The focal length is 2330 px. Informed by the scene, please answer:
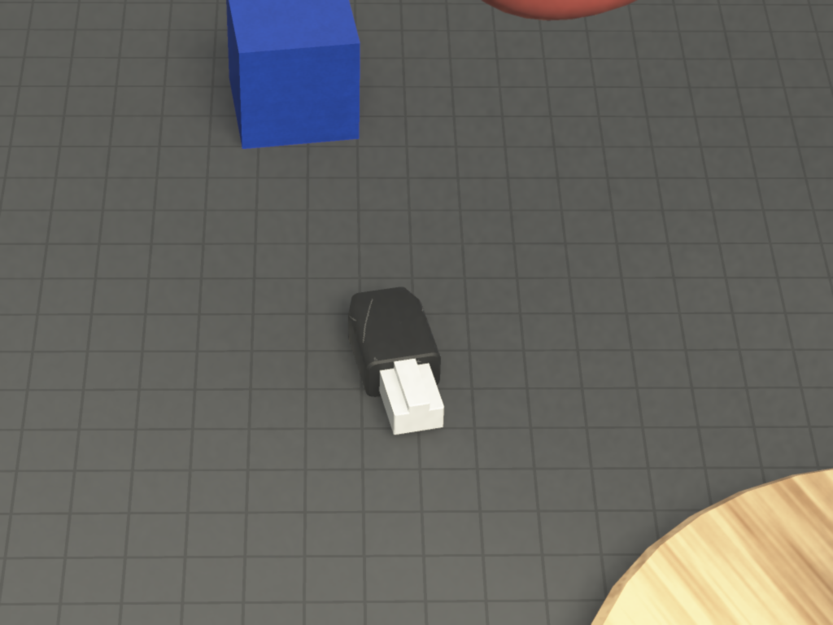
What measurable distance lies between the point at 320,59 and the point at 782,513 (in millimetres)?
177

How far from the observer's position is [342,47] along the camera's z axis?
0.59m

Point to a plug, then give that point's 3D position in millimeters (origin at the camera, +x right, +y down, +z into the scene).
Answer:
(397, 356), at (-4, 10, 539)

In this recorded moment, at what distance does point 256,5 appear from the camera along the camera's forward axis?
0.61 m

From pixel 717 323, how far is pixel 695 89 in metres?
0.09

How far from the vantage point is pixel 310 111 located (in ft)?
1.99

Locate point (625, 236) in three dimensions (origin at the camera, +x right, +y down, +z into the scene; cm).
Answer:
(5.3, -1.9, 59.0)

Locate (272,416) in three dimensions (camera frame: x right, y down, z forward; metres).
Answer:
(-0.033, 0.024, 0.540)

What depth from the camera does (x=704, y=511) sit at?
504 millimetres

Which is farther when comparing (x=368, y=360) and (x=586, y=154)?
(x=586, y=154)

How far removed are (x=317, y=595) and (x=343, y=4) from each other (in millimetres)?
177

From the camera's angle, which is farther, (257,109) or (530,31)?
(530,31)

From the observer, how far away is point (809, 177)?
0.61 m

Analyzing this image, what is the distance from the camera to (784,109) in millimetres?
630

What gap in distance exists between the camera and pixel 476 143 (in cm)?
61.6

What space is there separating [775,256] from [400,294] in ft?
0.33

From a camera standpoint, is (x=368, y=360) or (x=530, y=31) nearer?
(x=368, y=360)

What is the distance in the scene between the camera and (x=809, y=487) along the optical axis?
1.667 feet
